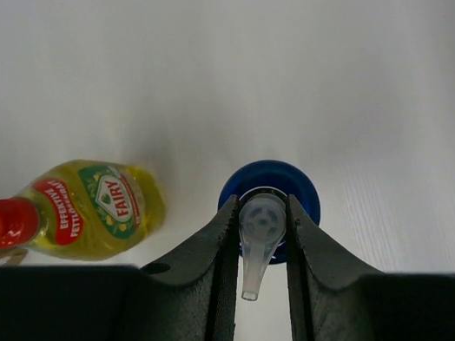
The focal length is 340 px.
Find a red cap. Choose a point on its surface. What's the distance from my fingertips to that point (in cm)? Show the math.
Where the fingertips would meet: at (263, 201), depth ~ 14.9 cm
Red cap: at (16, 214), depth ~ 20.2 cm
Ahead = object depth - fingertip depth = 20.2 - 14.9 = 5.3 cm
Right of the fingertips ~ -15.0 cm
Down from the fingertips ~ 1.6 cm
Straight-line distance = sqrt(ahead**2 + right**2 + down**2) = sqrt(5.3**2 + (-15.0)**2 + 1.6**2) = 16.0 cm
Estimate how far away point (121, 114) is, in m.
0.403
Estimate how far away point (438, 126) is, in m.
0.384
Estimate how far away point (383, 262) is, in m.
0.376
